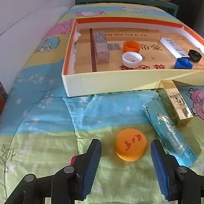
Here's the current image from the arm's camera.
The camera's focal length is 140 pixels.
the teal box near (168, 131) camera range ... 12.4 centimetres.
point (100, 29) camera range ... 30.9 centimetres.
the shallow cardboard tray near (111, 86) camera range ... 16.0 centimetres.
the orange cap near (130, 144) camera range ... 11.7 centimetres.
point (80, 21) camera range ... 29.6 centimetres.
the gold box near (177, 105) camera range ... 13.7 centimetres.
